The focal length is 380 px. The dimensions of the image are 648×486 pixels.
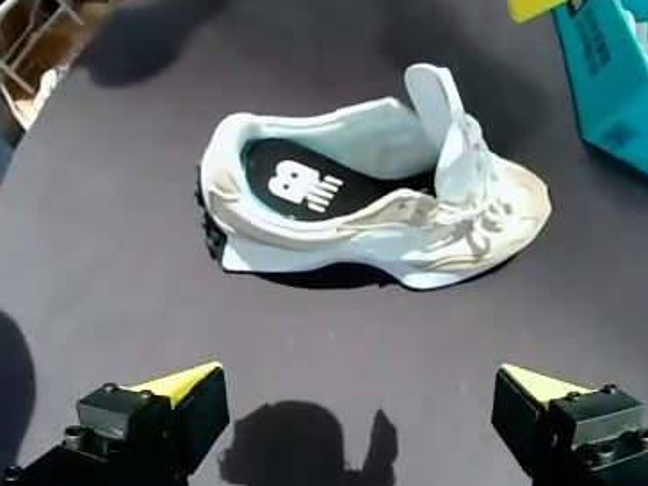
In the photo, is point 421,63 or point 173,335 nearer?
point 173,335

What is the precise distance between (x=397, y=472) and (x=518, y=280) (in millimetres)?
206

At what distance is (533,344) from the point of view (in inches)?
11.82

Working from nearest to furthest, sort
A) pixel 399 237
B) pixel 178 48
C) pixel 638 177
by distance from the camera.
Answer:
1. pixel 399 237
2. pixel 178 48
3. pixel 638 177

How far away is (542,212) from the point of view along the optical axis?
275mm

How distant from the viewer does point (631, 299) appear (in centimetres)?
32.7

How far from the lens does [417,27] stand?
411 mm

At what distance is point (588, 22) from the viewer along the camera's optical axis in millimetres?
379

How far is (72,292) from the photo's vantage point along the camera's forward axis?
27.0cm

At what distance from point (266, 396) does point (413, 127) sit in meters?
0.22

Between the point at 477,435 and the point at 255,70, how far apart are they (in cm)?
40.9

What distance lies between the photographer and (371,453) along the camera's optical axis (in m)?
0.26

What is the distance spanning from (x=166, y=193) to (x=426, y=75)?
0.23 m

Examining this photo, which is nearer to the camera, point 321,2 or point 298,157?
point 298,157

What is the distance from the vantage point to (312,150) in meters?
0.26

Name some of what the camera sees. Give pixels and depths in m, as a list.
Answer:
- shoe [372,180]: 0.288 m

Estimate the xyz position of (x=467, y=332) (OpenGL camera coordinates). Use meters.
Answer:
(0.122, -0.077, -0.299)

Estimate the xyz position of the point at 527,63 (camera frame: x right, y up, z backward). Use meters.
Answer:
(0.278, 0.252, -0.422)
